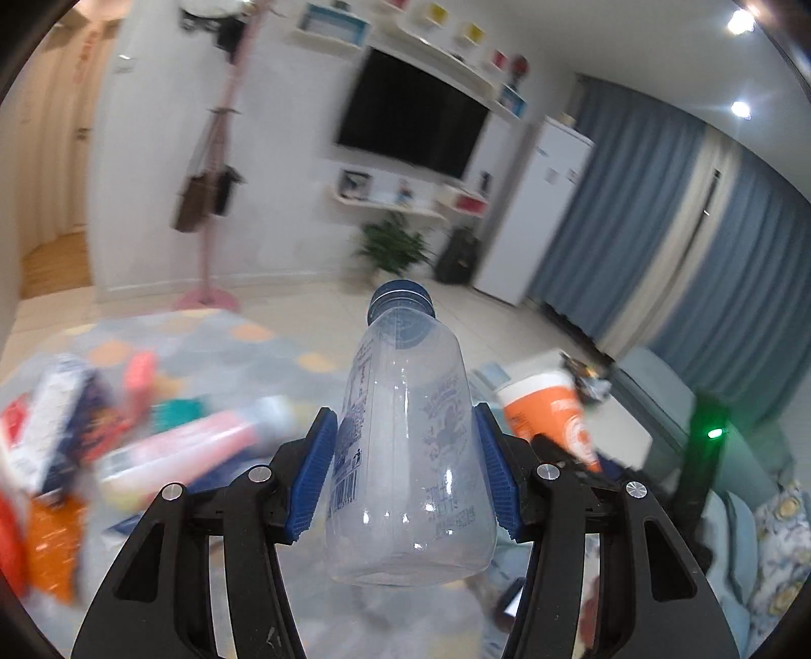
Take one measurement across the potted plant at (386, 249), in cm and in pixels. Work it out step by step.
Actual span ≈ 40.2 cm
Edges: (367, 260), (418, 232)
Apparent span = √((418 − 367)² + (260 − 232)²) = 58 px
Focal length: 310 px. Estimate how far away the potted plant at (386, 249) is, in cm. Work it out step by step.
Distance from the camera = focal length × actual span / apparent span = 310 × 40.2 / 58 = 214.9 cm
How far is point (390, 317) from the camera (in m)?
0.140
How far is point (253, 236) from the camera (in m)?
1.587
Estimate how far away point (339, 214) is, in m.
1.830
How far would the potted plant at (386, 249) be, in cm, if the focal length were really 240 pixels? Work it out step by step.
Distance from the camera = focal length × actual span / apparent span = 240 × 40.2 / 58 = 166.3 cm
